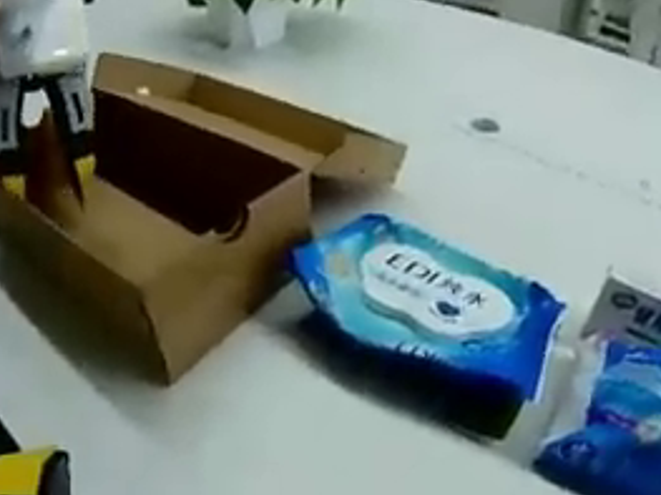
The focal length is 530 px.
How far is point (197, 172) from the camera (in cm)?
44.0
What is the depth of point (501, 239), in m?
0.468
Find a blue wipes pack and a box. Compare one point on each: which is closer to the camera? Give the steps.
Blue wipes pack: at (405, 295), depth: about 34.3 cm
Box: at (194, 214), depth: about 46.3 cm
Compare the depths: 34.3 < 46.3
Closer to the camera: blue wipes pack
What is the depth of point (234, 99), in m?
0.592
